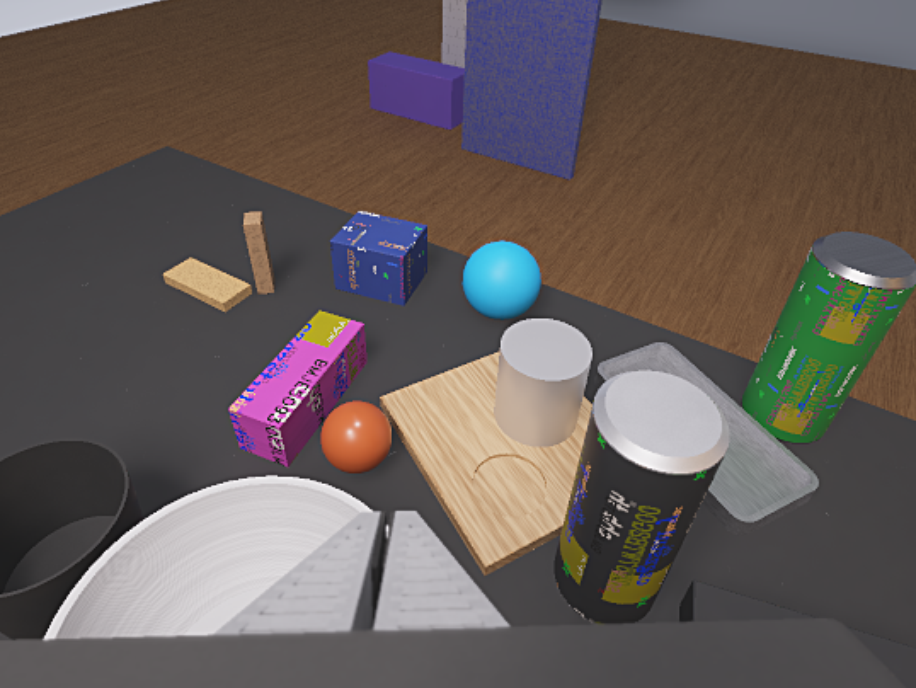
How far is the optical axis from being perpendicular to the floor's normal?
Roughly 43 degrees

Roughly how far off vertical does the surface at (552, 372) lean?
Roughly 88 degrees

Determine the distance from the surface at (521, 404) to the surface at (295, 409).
Roughly 14 cm

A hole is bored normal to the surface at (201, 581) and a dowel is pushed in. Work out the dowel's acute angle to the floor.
Roughly 26 degrees

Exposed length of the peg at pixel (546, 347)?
Roughly 6 cm

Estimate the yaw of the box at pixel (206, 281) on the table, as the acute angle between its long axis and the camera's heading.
Roughly 61 degrees

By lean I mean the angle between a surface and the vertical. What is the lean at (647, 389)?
Roughly 90 degrees

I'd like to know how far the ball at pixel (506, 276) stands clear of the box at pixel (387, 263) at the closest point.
Roughly 4 cm

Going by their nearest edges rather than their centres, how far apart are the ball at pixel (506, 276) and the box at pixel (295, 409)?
Roughly 9 cm

